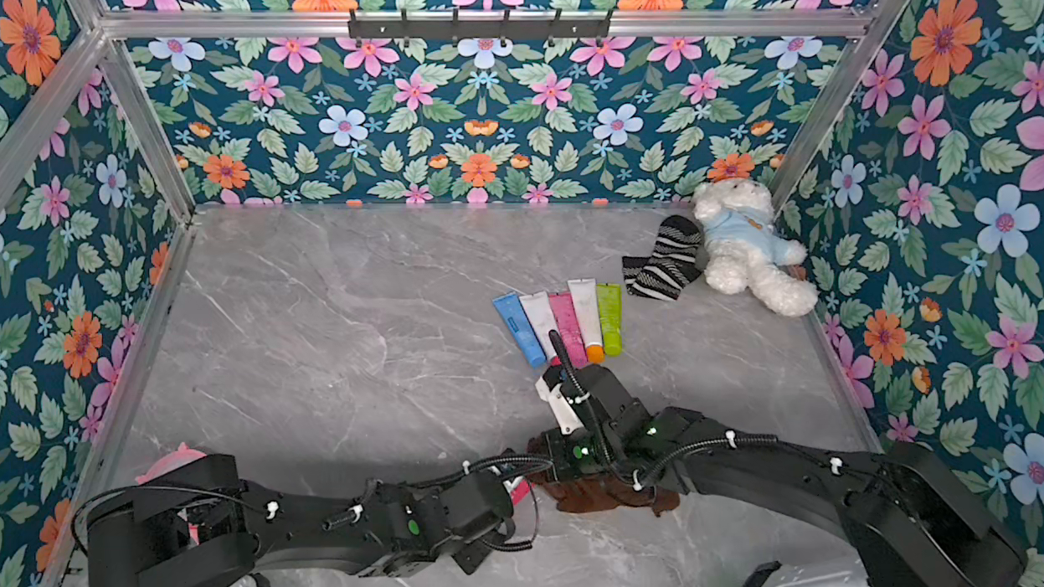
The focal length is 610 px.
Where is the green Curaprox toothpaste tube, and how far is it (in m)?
(610, 295), 1.080 m
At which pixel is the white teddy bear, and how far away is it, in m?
(746, 254), 1.044 m
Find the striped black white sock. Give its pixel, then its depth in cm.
(679, 254), 111.9 cm
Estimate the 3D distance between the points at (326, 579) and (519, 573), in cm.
25.4
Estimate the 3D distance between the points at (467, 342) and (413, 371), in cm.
10.5
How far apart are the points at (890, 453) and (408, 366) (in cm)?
66.7
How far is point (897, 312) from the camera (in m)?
0.93
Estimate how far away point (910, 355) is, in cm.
91.1
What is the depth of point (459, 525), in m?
0.65
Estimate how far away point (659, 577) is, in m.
0.80
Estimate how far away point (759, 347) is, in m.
1.02
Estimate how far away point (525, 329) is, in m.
1.03
